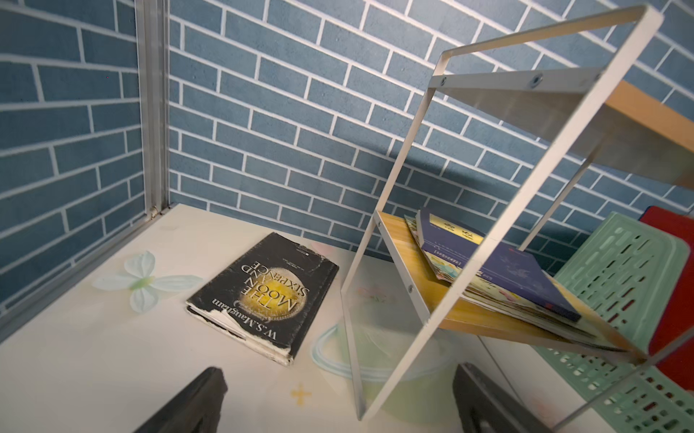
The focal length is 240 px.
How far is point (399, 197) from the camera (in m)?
0.546
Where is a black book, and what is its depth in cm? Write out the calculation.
Location: (261, 301)
Edges: (225, 268), (314, 317)
Size in pixels = sqrt((314 - 225)^2 + (317 - 268)^2) = 102 px
Actual size ≈ 14.9 cm
Distance from the camera = focal length * actual size / size in pixels = 240 * 14.9 / 102 = 35.1 cm
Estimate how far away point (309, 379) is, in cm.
29.1
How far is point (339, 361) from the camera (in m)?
0.324
